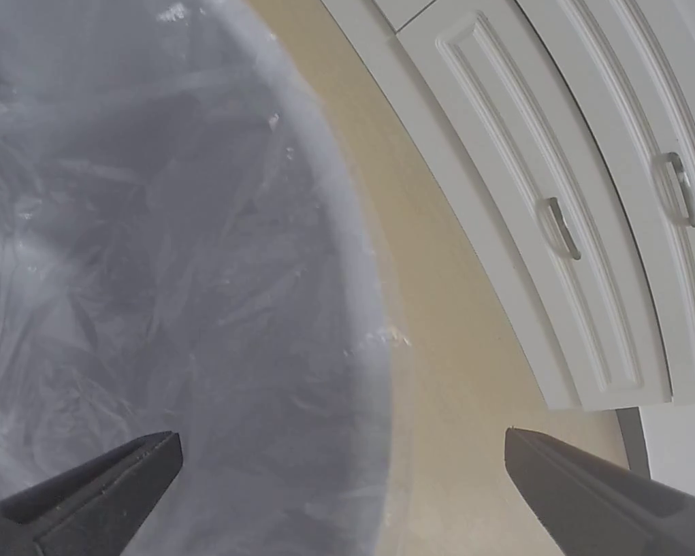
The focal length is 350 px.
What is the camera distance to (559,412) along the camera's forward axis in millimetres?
749

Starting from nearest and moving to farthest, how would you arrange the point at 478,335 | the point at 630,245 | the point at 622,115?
1. the point at 622,115
2. the point at 630,245
3. the point at 478,335

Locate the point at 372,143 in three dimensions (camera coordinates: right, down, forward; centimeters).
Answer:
(3.8, -20.3, 51.2)

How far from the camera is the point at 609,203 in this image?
43.5 cm

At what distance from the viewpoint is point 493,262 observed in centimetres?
61.2

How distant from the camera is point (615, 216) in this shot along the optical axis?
439 mm

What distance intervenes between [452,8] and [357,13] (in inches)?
6.91

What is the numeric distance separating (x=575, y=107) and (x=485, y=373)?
425 millimetres

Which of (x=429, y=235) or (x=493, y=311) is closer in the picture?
(x=429, y=235)

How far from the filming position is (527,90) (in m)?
0.430

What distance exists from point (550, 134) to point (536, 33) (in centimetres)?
14.3

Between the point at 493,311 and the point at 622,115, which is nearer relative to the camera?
the point at 622,115

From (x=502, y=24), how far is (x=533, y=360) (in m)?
0.600

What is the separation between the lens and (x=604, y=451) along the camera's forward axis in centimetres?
98.1

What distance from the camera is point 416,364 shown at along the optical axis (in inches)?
17.68

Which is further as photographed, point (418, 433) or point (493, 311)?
point (493, 311)

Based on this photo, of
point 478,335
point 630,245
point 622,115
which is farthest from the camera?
point 478,335

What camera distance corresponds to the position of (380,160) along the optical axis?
511mm

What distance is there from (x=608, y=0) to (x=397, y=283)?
463 millimetres

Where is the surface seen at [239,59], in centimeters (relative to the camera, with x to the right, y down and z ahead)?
(-2.9, -6.0, 8.4)

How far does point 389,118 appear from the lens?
0.562m

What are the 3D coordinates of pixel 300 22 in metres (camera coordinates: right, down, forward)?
(-0.073, -0.407, 0.480)

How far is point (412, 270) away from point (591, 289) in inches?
12.26
